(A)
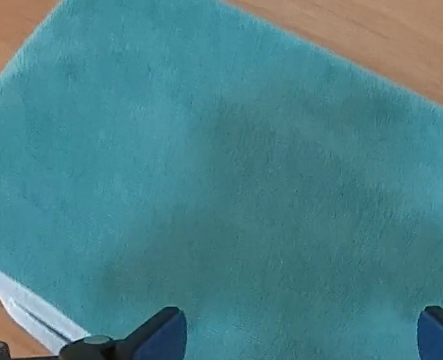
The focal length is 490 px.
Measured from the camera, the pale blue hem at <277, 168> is 19.0 centimeters away.
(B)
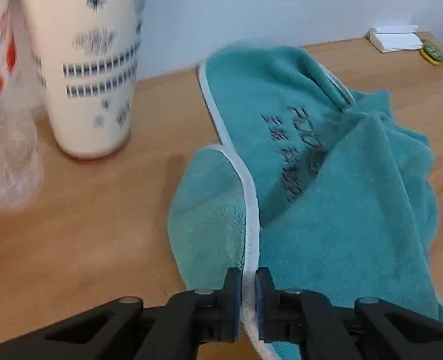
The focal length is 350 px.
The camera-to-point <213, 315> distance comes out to 9.6 centimeters.
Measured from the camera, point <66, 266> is 21.0 centimeters away.
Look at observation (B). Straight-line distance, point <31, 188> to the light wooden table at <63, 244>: 5.0 centimeters.
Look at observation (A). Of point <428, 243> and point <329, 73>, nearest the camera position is point <428, 243>.
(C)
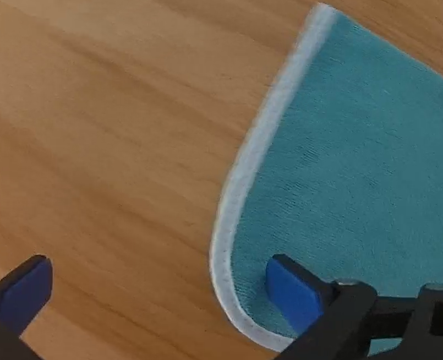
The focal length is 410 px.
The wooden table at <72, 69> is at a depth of 20.1 centimeters.
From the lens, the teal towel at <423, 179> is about 19.8 centimeters away.
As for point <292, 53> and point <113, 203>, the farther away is point <292, 53>.
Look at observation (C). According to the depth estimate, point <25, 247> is 17.2 centimeters from the camera.
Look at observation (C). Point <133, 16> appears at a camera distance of 21.5 centimeters.
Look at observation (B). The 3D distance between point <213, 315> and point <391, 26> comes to 50.9 centimeters.
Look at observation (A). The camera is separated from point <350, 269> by 17.4 centimeters.
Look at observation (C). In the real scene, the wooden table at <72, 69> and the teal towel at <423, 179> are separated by 19.5 centimeters, point to point.
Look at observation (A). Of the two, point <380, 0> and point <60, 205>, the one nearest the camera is point <60, 205>.
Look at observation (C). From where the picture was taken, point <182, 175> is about 19.1 centimeters away.
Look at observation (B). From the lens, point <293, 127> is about 31.0 centimeters away.
